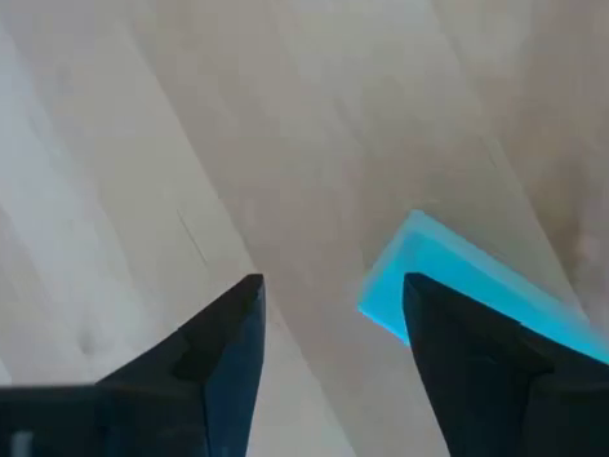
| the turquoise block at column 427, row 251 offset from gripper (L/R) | Right by 0.025 m |
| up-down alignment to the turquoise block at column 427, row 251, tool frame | Up by 0.008 m |
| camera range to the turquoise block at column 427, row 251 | 0.118 m |
